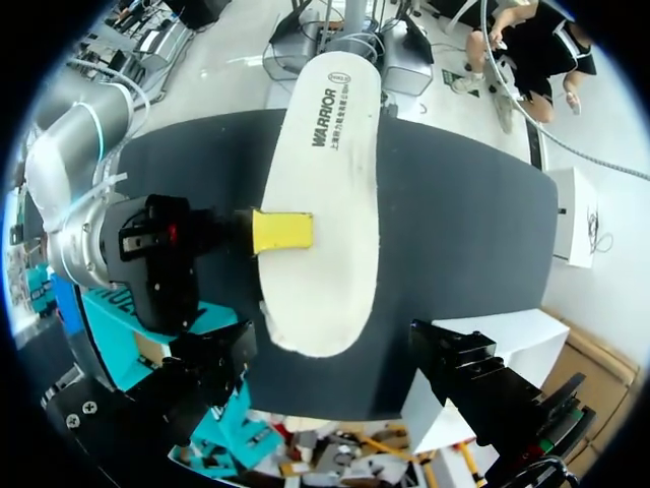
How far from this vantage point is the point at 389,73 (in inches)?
27.87

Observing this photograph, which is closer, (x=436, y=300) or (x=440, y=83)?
(x=436, y=300)

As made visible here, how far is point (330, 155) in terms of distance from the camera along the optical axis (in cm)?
13.6

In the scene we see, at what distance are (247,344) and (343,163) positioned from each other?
123 mm

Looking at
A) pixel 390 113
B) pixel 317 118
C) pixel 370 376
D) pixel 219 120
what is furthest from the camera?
pixel 390 113

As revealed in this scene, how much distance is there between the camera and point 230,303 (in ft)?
1.221

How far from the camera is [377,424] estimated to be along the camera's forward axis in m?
1.376

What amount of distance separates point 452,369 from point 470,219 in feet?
1.207

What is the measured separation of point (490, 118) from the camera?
0.936 metres

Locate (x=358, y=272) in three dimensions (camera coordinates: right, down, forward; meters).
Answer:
(0.018, 0.016, 0.146)

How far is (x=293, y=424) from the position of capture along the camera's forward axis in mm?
1095

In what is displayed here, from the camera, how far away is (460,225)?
0.342 meters

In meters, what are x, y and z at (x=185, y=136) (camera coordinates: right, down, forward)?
(-0.296, -0.230, 0.317)

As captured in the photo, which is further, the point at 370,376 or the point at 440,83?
the point at 440,83

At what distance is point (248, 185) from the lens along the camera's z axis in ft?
1.101

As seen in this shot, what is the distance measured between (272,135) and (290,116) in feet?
0.739

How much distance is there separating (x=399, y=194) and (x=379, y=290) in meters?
0.167

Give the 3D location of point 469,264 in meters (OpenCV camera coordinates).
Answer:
(0.269, 0.029, 0.354)

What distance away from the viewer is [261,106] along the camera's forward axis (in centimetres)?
95.6

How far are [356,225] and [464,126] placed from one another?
1.354 metres

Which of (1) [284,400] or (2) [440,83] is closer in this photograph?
(1) [284,400]

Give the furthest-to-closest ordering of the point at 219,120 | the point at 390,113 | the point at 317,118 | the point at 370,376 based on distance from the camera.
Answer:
the point at 390,113 > the point at 370,376 > the point at 219,120 > the point at 317,118

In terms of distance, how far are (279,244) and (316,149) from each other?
0.069 meters
